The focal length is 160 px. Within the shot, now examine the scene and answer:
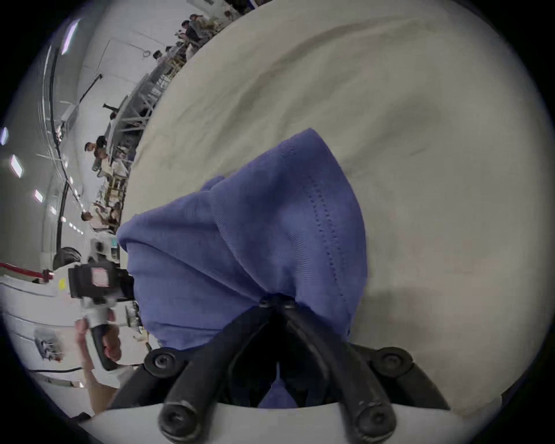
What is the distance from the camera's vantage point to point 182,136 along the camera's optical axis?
0.747 ft

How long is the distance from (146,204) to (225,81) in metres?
0.301

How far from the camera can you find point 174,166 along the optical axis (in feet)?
0.721

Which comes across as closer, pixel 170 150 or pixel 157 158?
pixel 170 150

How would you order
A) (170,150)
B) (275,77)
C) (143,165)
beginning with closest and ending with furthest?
1. (275,77)
2. (170,150)
3. (143,165)

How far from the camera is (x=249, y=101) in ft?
0.462

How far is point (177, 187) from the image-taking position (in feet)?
0.652

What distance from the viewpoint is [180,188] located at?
0.628 ft

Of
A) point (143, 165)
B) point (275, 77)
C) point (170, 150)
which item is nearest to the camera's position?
point (275, 77)

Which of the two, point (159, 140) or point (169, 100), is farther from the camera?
point (169, 100)

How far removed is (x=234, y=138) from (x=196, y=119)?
0.445 ft

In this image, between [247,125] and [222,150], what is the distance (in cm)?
3.6

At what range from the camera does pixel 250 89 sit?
0.472 feet

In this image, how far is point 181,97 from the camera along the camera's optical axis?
321 millimetres

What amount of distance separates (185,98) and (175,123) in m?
0.086

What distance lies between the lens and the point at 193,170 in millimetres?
177

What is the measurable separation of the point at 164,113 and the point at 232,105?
0.486m

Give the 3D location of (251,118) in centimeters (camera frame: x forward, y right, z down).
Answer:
(13.4, -2.4, -9.8)

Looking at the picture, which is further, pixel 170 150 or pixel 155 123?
pixel 155 123

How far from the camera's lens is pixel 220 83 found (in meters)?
0.192

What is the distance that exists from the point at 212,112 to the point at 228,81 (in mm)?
61

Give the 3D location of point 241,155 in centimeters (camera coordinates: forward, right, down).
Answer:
(13.3, -3.1, -5.8)

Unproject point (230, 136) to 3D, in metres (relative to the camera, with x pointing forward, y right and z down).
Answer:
(0.145, -0.047, -0.085)
